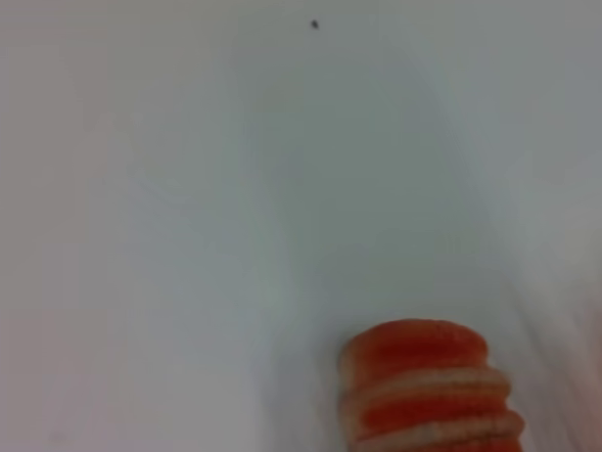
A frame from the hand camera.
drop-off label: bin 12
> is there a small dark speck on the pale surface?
Yes, near the top.
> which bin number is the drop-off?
bin 12
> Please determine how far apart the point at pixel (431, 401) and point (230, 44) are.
18.5 centimeters or so.
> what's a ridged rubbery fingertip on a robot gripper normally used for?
It helps the gripper hold objects without them slipping.
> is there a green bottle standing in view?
No, there's no green bottle in view.
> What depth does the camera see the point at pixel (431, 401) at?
Roughly 18.7 centimeters from the viewpoint.
